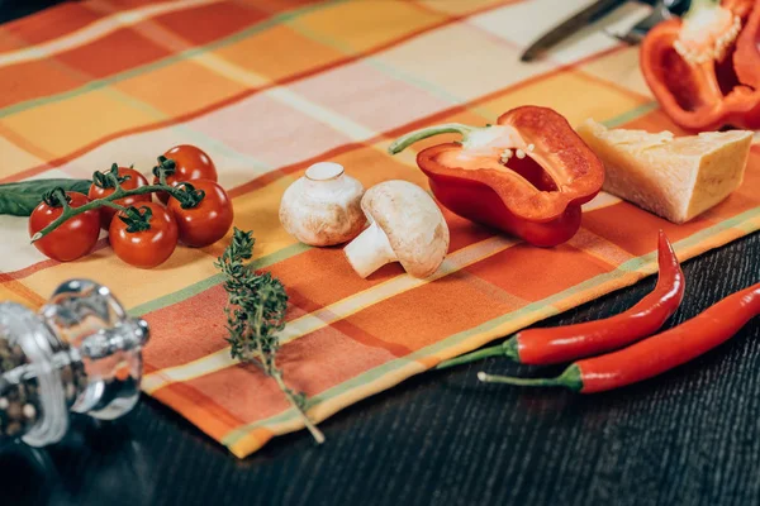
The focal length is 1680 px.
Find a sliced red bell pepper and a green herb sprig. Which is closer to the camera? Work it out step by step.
Sliced red bell pepper: at (513, 172), depth: about 80.3 cm
Green herb sprig: at (257, 316), depth: about 73.0 cm
Depths: 73.0 < 80.3
Answer: green herb sprig
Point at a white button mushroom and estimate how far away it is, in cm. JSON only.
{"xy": [399, 230], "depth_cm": 76.6}
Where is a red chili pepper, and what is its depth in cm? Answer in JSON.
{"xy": [598, 329], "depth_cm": 72.5}
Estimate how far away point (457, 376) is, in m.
0.729
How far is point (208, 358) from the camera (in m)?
0.742
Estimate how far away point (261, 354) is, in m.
0.718
